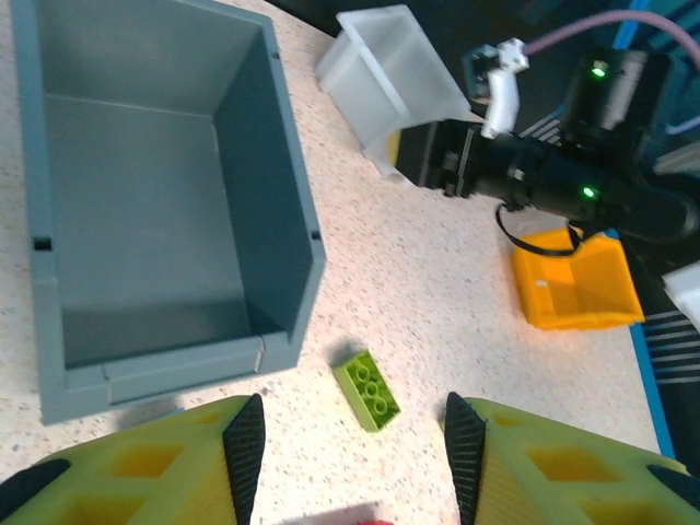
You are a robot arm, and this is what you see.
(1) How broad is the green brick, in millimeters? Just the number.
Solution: 37
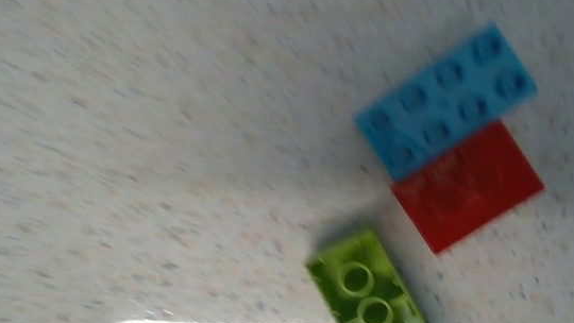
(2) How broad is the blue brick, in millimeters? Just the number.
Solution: 30
